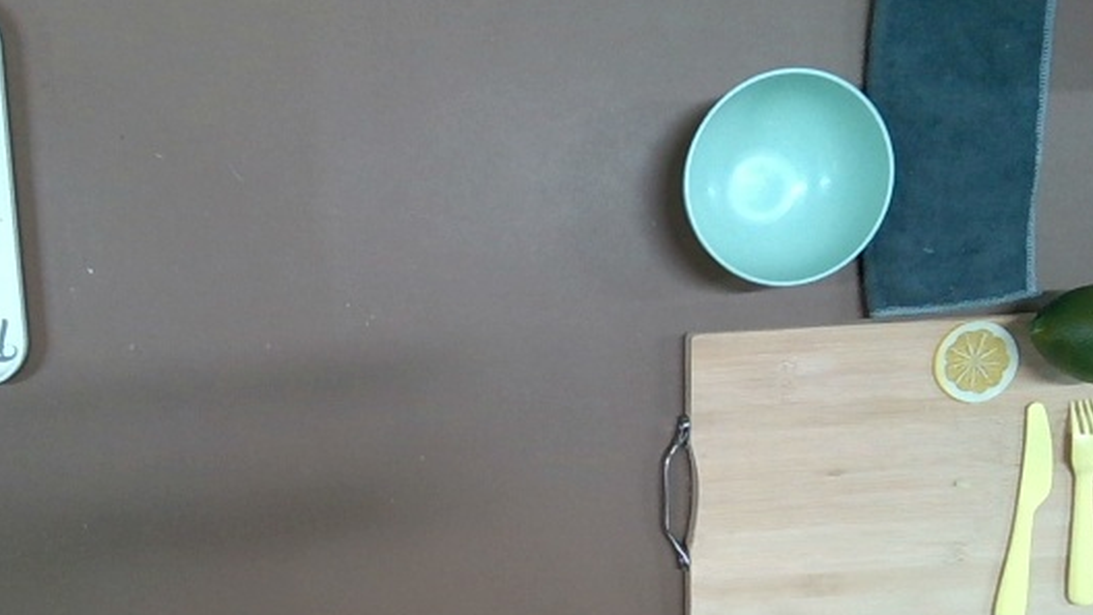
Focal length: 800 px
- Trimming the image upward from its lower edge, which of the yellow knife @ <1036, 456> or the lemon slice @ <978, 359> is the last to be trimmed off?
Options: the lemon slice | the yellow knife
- the lemon slice
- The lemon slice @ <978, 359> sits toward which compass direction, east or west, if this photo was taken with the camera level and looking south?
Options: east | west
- west
